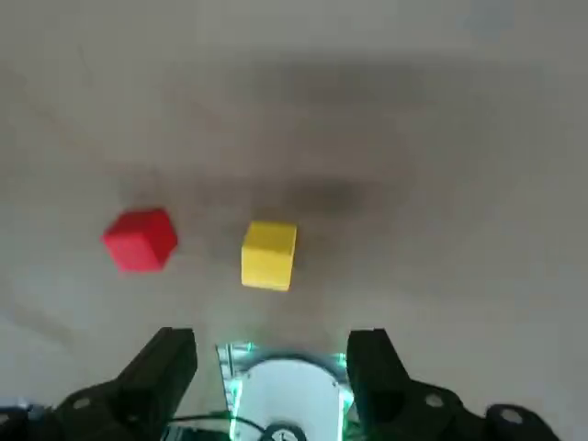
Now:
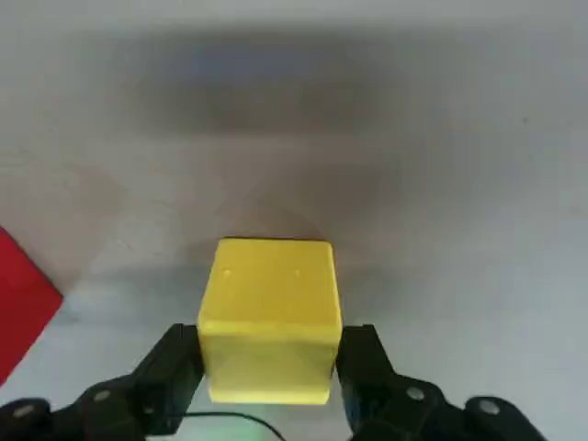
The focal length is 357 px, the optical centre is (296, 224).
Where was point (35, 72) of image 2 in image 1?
[196, 158]
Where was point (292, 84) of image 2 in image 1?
[283, 170]
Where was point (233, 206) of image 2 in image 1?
[258, 210]
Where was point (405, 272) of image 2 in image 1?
[329, 245]
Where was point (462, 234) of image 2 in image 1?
[351, 231]
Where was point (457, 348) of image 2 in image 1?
[358, 288]
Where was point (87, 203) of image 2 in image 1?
[201, 203]
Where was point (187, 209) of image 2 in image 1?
[240, 209]
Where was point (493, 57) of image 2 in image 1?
[353, 168]
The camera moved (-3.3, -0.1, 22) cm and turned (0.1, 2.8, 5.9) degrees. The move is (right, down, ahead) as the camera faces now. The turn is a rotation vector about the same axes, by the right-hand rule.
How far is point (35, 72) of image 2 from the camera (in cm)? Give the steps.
Same point in image 1: (196, 158)
Lens distortion: small
Corrected for the turn = (196, 158) rotated by (-0.1, -2.8, -5.9) degrees = (171, 169)
Disparity in x = 171 - 35 = 136 px
Pixels from centre = 171 - 296 = -125 px
Depth = (focal length · move right - pixels from centre · move ahead) / disparity = (357 · (-3.3) - (-125) · 22) / 136 = (-1178.1 - (-2750)) / 136 = 1571.9 / 136 = 11.6 cm
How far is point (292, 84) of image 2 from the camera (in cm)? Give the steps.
Same point in image 1: (283, 170)
Lens distortion: small
Corrected for the turn = (283, 170) rotated by (-0.1, -2.8, -5.9) degrees = (260, 173)
Disparity in y = 173 - 84 = 89 px
Pixels from centre = 173 - 224 = -51 px
Depth = (focal length · move down - pixels from centre · move ahead) / disparity = (357 · (-0.1) - (-51) · 22) / 89 = (-35.7 - (-1122)) / 89 = 1086.3 / 89 = 12.2 cm
